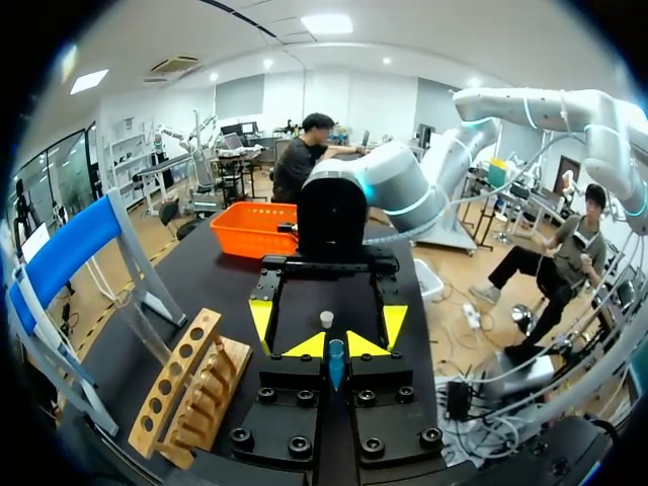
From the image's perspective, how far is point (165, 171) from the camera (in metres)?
3.46

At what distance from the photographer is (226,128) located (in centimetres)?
435.1

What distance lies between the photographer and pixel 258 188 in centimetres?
324.0

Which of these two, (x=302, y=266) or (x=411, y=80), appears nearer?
(x=302, y=266)

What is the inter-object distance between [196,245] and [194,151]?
8.100 ft

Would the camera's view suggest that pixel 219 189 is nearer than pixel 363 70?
Yes

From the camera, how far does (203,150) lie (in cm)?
221.4

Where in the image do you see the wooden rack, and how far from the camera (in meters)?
(187, 390), 0.215 meters

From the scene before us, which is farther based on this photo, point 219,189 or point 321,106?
point 321,106

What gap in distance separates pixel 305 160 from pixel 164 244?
1804 millimetres

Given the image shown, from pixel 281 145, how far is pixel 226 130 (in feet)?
8.21

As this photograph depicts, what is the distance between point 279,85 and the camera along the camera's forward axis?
3930 mm

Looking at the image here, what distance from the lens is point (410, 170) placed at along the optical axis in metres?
0.30

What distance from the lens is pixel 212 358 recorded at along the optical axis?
0.27m

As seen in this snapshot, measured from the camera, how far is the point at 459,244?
76.70 inches

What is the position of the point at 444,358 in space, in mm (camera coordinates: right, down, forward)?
(662, 632, 1056)

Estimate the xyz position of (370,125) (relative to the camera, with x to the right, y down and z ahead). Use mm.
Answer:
(825, -2983, 4306)

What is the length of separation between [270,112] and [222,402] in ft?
18.85
